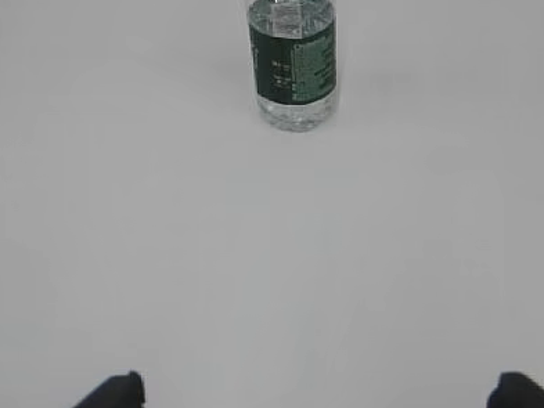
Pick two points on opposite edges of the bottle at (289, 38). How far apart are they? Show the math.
True size ~ 6.0 cm
Endpoints: (249, 41), (336, 35)
Size in pixels = sqrt((336 - 249)**2 + (41 - 35)**2) = 87 px
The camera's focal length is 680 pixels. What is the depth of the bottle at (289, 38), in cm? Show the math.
Distance from the camera = focal length * true size / size in pixels = 680 * 6.0 / 87 = 46.9 cm
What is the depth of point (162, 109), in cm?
51.7
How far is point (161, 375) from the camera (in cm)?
37.7
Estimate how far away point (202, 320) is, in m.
0.399
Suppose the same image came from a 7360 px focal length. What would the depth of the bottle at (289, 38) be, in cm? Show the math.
Distance from the camera = focal length * true size / size in pixels = 7360 * 6.0 / 87 = 507.6 cm
